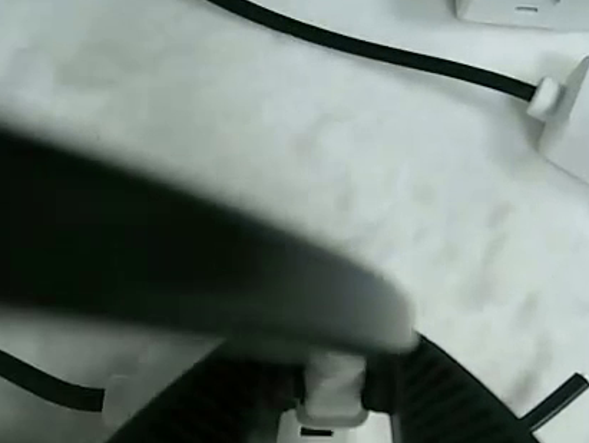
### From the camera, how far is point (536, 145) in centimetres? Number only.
18.4

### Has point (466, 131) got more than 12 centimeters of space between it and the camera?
Yes.

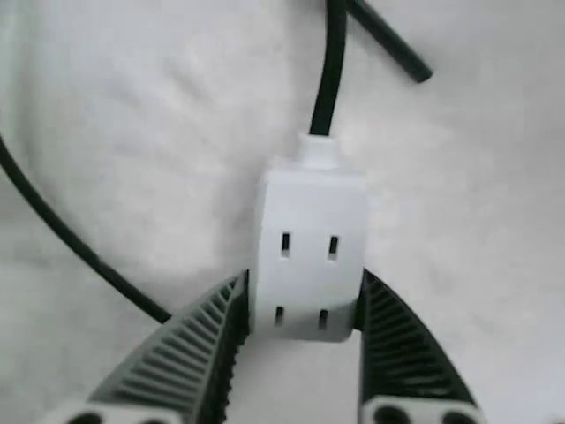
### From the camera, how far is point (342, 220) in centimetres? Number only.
10.8

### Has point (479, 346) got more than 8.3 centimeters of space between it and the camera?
Yes.

